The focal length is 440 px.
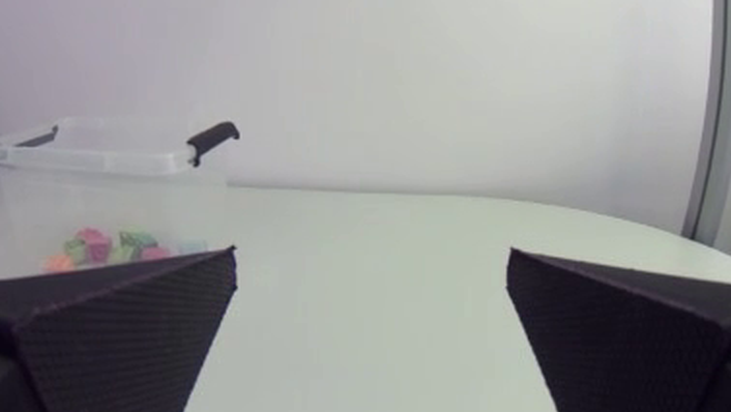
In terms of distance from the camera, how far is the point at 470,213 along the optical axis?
2.385 ft

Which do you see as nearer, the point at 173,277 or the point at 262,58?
the point at 173,277

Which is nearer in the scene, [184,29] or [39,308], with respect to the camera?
[39,308]

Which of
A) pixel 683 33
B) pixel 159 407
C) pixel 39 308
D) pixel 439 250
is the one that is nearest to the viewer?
pixel 39 308

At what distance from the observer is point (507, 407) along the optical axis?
1.067 ft

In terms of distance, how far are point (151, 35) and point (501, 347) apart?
0.776 m

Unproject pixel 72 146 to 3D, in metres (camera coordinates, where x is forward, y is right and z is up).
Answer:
(0.504, -0.402, 0.069)

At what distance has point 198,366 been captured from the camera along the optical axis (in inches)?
3.41

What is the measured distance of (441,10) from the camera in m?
0.694

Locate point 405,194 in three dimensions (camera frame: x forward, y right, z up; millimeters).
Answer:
(825, 74, 21)

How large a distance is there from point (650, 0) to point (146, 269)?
92.5cm

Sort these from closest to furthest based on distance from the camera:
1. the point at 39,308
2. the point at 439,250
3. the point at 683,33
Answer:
the point at 39,308, the point at 439,250, the point at 683,33

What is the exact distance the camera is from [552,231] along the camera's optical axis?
2.146ft

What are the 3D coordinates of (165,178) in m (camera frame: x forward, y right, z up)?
(0.357, -0.175, 0.020)

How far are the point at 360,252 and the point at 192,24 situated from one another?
514 millimetres

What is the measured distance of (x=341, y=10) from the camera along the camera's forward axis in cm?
70.0

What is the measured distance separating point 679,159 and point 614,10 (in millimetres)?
364

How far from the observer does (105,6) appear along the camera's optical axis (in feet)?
2.295

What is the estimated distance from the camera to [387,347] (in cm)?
40.6

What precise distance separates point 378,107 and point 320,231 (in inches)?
10.12

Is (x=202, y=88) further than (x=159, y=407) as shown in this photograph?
Yes

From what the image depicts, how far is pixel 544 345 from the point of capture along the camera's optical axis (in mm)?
87

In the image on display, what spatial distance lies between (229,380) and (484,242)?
407mm
